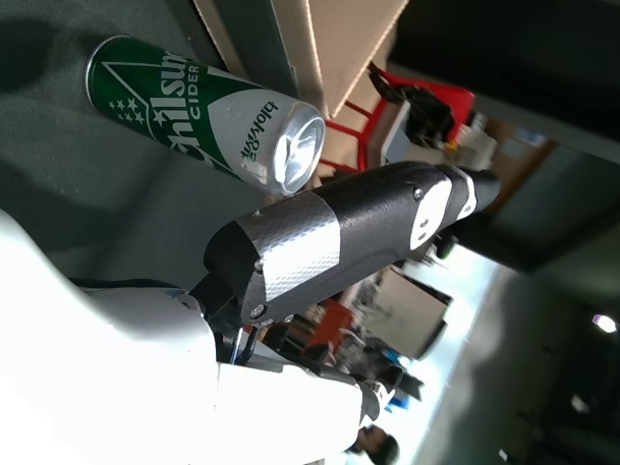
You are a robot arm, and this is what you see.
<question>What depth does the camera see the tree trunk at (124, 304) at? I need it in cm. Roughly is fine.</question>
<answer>no tree trunk in view</answer>
<question>Point to any box wall, then give the depth in cm.</question>
<answer>(332, 37), 37 cm</answer>
<question>Is there a can in view?</question>
<answer>yes</answer>
